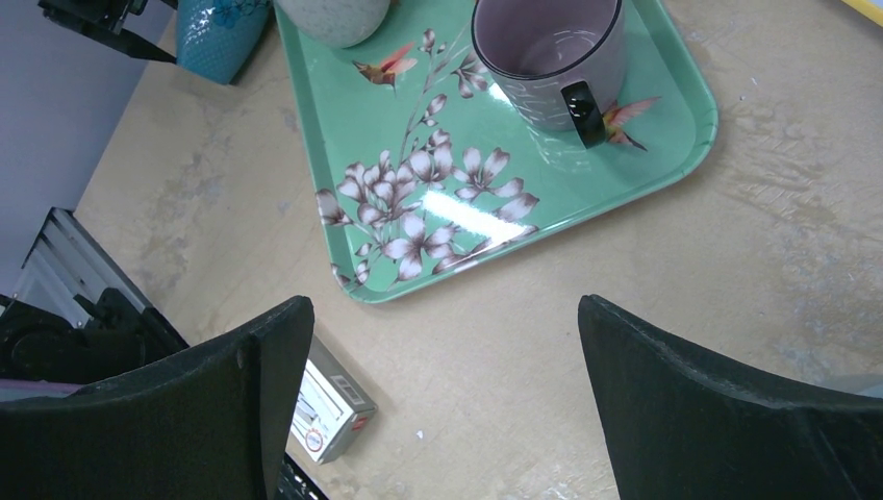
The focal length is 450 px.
What's the left-right separation from the fingertips to the mug located at (x=550, y=42)? Round it. -> That's 0.08 meters right.
Which side of the fingers is the small box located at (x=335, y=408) on, and how far over? Round it. -> 0.09 meters left.
Whether the tray located at (x=498, y=182) is to the gripper's right. Write 1 for yes and 0 for no. -> 1
